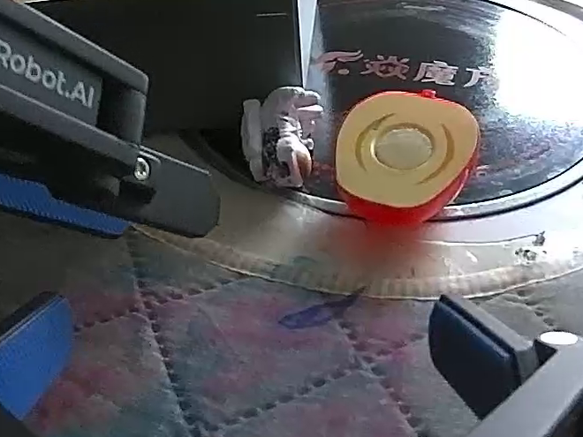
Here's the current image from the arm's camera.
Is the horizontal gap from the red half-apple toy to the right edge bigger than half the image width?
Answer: no
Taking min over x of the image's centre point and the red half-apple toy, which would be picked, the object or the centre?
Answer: the centre
